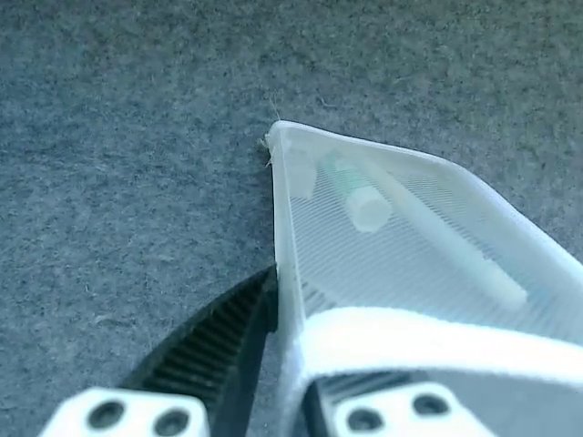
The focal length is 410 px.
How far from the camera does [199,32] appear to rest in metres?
0.28

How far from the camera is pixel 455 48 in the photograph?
11.68 inches

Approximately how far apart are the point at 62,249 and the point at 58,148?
6.5 cm

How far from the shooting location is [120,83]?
0.27 meters

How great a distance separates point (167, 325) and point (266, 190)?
0.349 ft

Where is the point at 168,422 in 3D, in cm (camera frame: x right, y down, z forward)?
(-2.2, 3.6, 7.4)

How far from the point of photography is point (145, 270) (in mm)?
262

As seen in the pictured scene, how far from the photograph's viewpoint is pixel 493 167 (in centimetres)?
28.9

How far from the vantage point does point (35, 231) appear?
25.9 cm

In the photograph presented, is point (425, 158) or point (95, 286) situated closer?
point (95, 286)

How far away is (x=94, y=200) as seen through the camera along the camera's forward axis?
264mm

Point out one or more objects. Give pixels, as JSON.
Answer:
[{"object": "short white cylinder", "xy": [369, 208]}, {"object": "translucent pouch", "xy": [410, 256]}, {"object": "long white stick", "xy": [455, 259]}]

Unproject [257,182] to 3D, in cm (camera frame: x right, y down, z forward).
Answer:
(-2.3, -2.4, 27.4)

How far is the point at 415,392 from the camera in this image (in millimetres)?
76

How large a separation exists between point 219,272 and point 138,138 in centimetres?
10.3

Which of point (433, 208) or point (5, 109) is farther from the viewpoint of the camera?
point (5, 109)

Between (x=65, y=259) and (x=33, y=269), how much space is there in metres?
0.02

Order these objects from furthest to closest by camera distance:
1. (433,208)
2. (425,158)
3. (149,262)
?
(425,158) > (149,262) > (433,208)
